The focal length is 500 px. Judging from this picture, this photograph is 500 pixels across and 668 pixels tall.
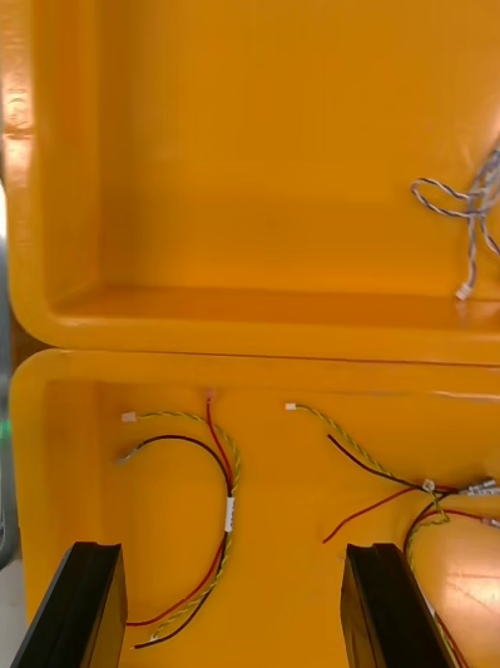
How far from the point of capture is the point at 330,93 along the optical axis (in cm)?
25.2

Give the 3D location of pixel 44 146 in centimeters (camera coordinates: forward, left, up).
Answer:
(20.5, 8.8, 8.0)

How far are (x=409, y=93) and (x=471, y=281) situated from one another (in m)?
0.10

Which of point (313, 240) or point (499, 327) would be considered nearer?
point (499, 327)

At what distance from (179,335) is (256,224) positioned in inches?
3.34

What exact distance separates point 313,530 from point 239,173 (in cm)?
21.8

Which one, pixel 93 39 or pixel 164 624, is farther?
pixel 164 624

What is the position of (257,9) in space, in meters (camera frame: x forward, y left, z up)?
(0.243, -0.004, 0.164)

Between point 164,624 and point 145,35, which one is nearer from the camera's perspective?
point 145,35

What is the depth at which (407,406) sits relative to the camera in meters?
0.29

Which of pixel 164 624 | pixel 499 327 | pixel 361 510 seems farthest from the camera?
pixel 164 624

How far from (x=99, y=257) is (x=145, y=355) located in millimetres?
83

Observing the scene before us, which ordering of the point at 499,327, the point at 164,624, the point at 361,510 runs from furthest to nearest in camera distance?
the point at 164,624 → the point at 361,510 → the point at 499,327

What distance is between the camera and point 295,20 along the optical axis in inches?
9.60

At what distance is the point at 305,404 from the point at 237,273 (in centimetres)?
8.6

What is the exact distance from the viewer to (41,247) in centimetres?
21.0

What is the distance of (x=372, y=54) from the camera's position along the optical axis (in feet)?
0.81

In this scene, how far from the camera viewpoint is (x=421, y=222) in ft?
0.87

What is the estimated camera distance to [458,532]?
30.6cm

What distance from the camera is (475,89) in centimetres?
24.9

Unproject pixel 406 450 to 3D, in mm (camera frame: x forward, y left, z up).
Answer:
(296, -92, -69)

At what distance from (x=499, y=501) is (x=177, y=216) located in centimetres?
25.3

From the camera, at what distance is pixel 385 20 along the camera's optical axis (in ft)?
0.80
